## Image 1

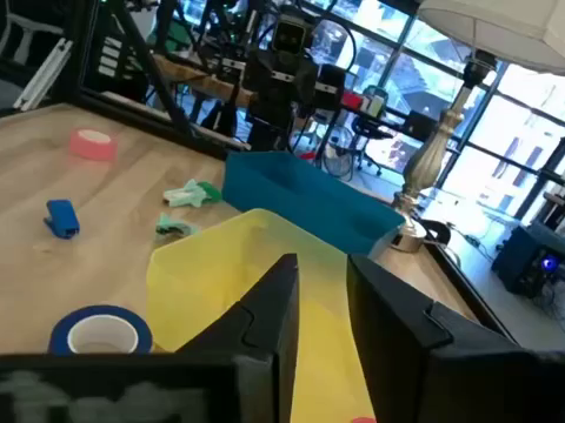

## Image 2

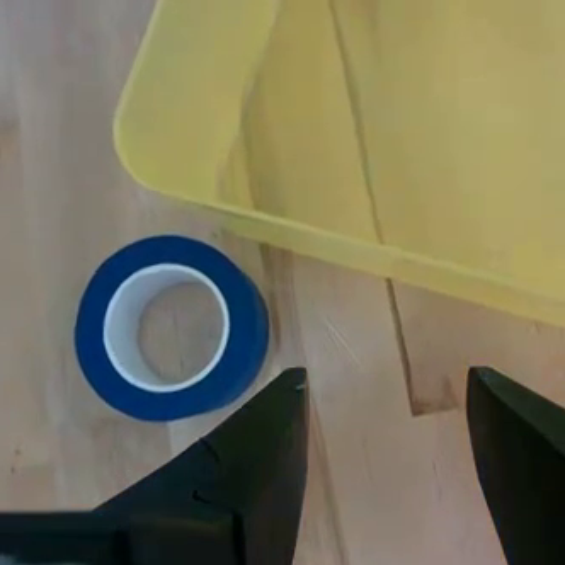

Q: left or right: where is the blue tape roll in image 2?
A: left
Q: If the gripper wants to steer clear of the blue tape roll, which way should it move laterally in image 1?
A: right
